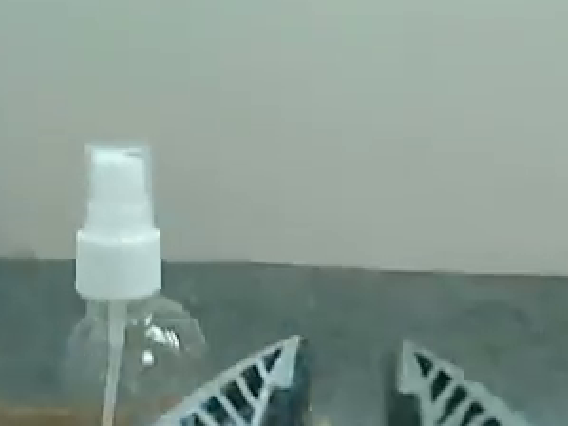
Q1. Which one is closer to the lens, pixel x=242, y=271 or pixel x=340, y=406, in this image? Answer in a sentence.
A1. Pixel x=340, y=406 is closer.

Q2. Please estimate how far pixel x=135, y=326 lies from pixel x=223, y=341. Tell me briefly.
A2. Approximately 16.6 cm.

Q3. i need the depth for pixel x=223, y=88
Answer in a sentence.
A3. It's about 40.6 cm away.

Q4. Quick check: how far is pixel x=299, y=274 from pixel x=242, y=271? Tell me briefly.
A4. Just about 2.9 cm.

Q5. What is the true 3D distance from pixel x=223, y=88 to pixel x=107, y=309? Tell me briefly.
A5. Best guess: 19.9 cm.

